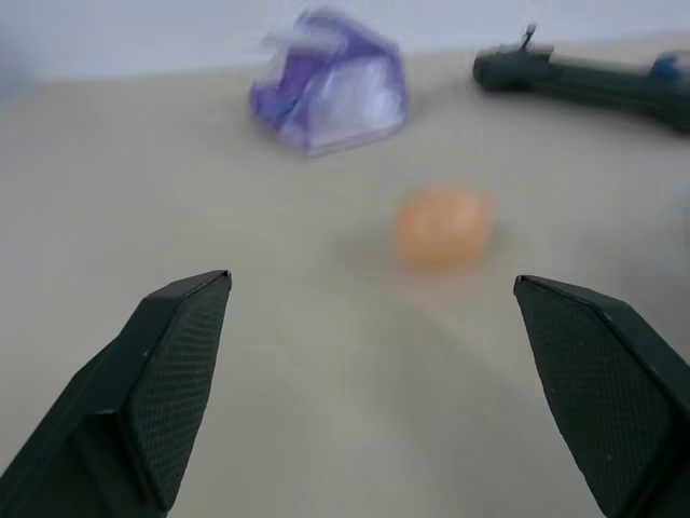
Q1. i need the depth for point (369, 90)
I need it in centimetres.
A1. 33.2cm

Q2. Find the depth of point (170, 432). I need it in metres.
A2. 0.067m

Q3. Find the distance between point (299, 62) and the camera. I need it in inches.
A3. 14.7in

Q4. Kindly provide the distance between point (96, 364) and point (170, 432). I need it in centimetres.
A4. 1.6cm

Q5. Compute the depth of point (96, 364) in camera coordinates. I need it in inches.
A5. 2.4in

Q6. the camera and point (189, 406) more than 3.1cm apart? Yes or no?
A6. yes

